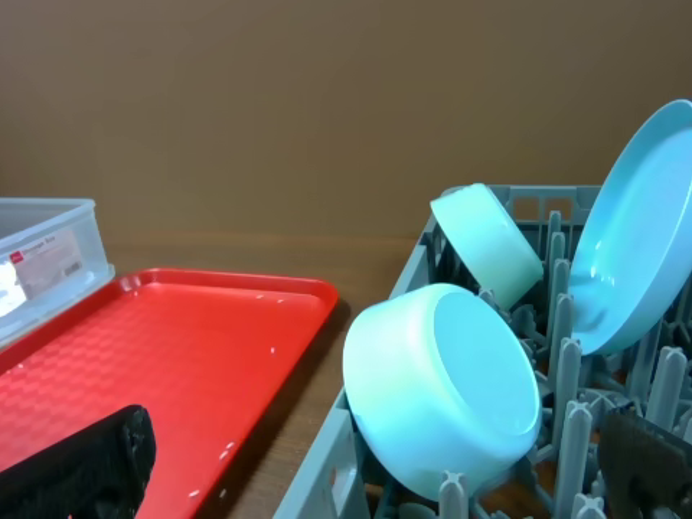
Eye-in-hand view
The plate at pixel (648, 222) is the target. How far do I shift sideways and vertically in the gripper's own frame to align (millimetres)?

207 millimetres right / 52 millimetres down.

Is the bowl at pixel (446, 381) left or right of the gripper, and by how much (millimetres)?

31 millimetres right.

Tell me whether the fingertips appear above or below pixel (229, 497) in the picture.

Above.

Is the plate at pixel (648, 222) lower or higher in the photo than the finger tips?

Higher.

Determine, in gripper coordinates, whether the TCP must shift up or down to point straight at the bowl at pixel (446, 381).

Down.

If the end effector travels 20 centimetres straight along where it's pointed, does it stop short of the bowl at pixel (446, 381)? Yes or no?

No.

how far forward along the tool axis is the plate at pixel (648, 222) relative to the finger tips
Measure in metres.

0.267 metres.

